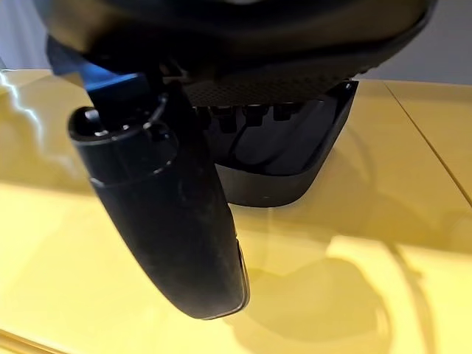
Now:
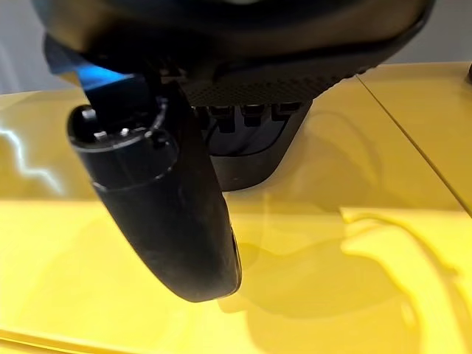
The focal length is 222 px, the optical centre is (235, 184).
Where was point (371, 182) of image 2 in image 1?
[404, 208]
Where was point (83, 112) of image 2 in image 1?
on the gripper
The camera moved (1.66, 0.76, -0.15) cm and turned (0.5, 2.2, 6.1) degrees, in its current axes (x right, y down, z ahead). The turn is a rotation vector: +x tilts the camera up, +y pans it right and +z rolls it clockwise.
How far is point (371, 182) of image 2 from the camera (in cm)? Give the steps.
Match in image 1: (404, 208)
Lens distortion: small
Corrected for the turn = (404, 208) rotated by (-0.5, -2.2, -6.1) degrees = (393, 192)
Shift in x = 393 - 371 = 22 px
Pixels from centre = 393 - 235 = 158 px
Depth = (focal length * move right - pixels from centre * move ahead) / shift = (222 * 1.66 - 158 * (-0.15)) / 22 = (368.52 - (-23.7)) / 22 = 392.22 / 22 = 17.8 cm
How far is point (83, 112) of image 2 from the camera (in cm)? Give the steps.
Match in image 1: it moves with the camera, so can't triangulate
Depth by eye: about 6.0 cm
